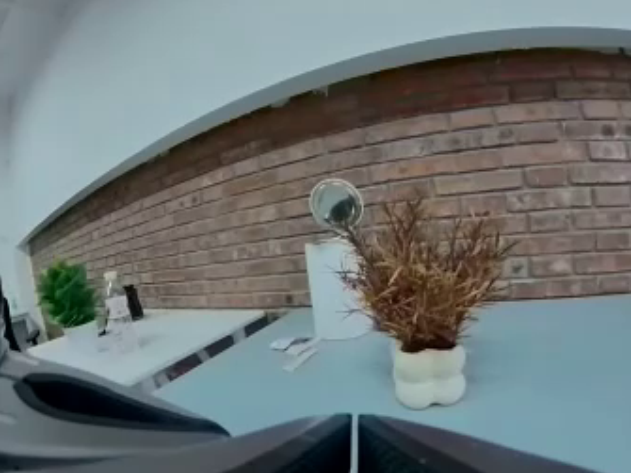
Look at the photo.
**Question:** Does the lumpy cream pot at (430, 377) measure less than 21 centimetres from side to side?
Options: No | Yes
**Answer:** Yes

